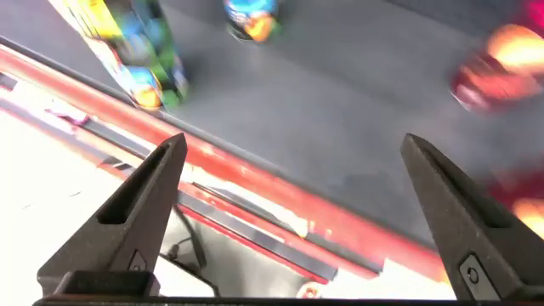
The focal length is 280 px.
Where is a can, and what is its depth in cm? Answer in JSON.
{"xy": [252, 14], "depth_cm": 30.0}
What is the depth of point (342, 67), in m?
0.342
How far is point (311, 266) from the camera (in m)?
1.006
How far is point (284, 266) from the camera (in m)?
1.108
